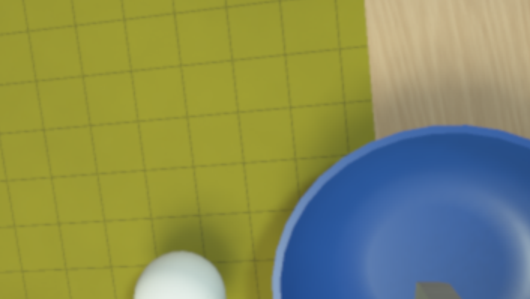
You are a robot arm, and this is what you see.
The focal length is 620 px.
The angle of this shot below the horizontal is 76°.
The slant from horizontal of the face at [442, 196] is 0°.
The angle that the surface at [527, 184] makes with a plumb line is 48°.
